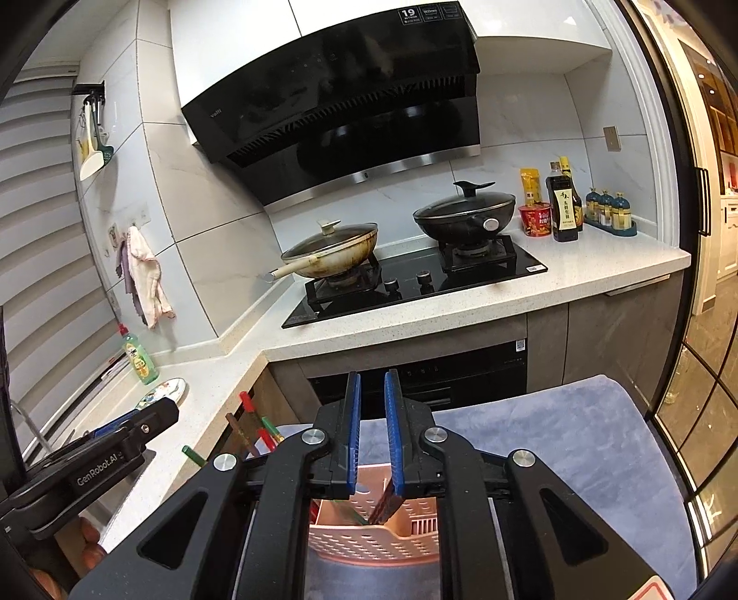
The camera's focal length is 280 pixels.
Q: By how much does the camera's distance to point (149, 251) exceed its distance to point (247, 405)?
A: By about 0.389 meters.
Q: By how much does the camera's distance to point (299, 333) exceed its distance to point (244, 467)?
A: By about 0.676 meters.
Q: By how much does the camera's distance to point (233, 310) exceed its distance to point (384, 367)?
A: By about 0.128 meters.
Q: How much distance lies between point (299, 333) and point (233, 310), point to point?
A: 0.270 meters or so.
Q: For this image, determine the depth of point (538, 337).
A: Approximately 0.620 meters.
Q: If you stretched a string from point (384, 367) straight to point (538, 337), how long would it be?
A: Around 0.397 meters.
